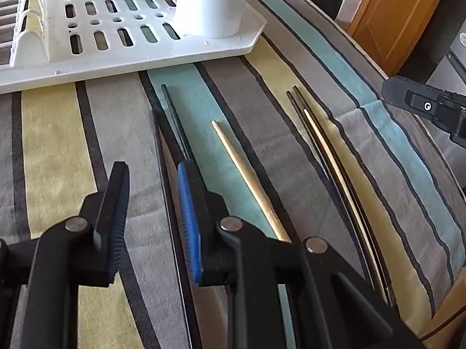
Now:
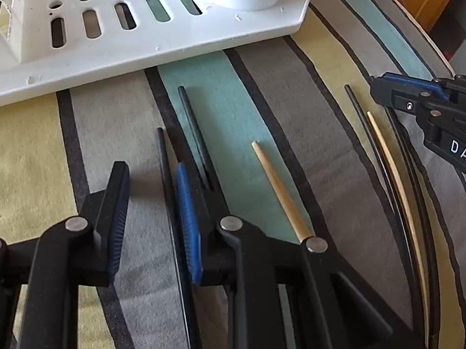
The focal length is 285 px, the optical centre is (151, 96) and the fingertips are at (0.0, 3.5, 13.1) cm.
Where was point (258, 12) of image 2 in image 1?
[221, 39]
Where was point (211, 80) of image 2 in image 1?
[185, 82]
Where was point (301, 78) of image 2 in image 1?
[251, 85]
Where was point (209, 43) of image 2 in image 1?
[185, 56]
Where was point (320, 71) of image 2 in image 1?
[266, 81]
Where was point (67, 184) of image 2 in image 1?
[83, 141]
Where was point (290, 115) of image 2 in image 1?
[240, 108]
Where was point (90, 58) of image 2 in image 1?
[101, 62]
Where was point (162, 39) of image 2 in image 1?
[151, 53]
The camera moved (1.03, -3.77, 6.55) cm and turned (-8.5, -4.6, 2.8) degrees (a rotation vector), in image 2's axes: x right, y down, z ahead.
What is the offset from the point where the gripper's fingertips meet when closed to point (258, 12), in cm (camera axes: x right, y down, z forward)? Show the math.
Same point in image 1: (221, 39)
Lens distortion: too large to triangulate
Depth ≈ 17.9 cm
Right of the camera ≈ 7.3 cm
Down from the camera ≈ -5.7 cm
Offset = (right, down, depth) - fingertips = (7.3, -5.7, 17.9) - (0.0, 3.5, 13.1) = (7.3, -9.2, 4.8) cm
Is that point where the fingertips would close? no
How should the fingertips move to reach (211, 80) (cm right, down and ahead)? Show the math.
Same point in image 1: (185, 82)
Lens distortion: small
Without the rotation = (185, 82) rotated by (8.5, 4.6, -2.8) degrees = (208, 36)
Disparity in y = 36 - 80 = -44 px
Pixels from centre = 36 - 96 = -60 px
Depth = (focal length × move down - pixels from centre × move ahead) / disparity = (285 × (-3.77) - (-60) × 6.55) / (-44) = (-1074.45 - (-393)) / (-44) = -681.45 / (-44) = 15.5 cm
Right of the camera = (x - centre x) × depth / focal length = (211 - 151) × 15.5 / 285 = 3.3 cm
Down from the camera = (y - centre y) × depth / focal length = (80 - 96) × 15.5 / 285 = -0.9 cm
Offset = (right, down, depth) - fingertips = (3.3, -0.9, 15.5) - (0.0, 3.5, 13.1) = (3.3, -4.4, 2.4) cm
Is that point where the fingertips would close? no
